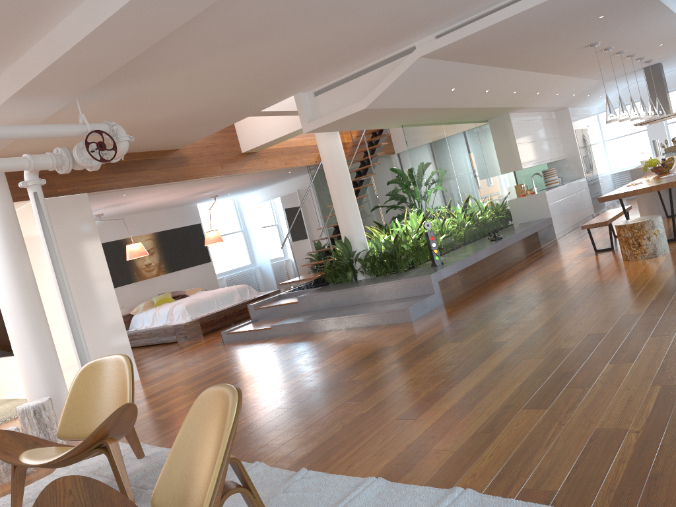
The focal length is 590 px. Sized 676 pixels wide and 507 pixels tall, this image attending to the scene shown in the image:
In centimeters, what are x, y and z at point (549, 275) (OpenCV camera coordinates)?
(242, 25, 669)

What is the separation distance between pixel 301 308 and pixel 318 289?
0.41 meters

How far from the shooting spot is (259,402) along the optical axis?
4.57 metres

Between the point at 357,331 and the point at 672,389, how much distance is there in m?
3.78

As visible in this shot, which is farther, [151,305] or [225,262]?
[225,262]

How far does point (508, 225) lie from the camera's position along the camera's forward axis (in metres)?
10.2

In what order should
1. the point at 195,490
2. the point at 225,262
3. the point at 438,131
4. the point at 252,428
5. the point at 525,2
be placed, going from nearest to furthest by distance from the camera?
the point at 195,490 < the point at 252,428 < the point at 525,2 < the point at 438,131 < the point at 225,262

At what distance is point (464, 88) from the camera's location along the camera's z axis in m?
7.18

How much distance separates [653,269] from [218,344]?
5.36m

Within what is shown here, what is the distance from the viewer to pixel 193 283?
12.1 m

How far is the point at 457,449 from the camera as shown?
2819 millimetres

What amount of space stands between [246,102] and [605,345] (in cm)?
435

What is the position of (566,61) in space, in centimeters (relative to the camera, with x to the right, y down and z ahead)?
(308, -260, 791)

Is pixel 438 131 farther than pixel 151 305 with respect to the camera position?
No

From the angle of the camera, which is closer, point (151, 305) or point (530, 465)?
point (530, 465)

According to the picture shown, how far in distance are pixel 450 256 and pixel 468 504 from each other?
228 inches

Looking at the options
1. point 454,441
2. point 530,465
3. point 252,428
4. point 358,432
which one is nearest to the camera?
point 530,465

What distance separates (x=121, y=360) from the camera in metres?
3.77

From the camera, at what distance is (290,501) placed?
8.89ft

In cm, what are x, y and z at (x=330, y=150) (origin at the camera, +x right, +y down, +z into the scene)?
(-10, -139, 787)

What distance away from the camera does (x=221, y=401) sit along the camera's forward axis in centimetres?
207

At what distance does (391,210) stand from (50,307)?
6.98 metres

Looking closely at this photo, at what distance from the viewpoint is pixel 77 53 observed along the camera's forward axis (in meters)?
3.64
